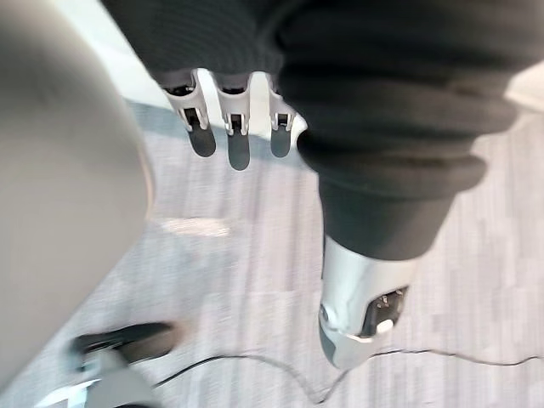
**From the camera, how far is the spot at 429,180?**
6.2 cm.

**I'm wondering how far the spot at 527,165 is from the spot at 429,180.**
144.0 cm.

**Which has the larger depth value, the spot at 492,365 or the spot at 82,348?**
The spot at 492,365.

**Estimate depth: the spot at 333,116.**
6.1 cm.

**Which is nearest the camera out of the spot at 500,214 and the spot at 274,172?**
The spot at 274,172.

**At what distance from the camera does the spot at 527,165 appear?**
107.0 cm.

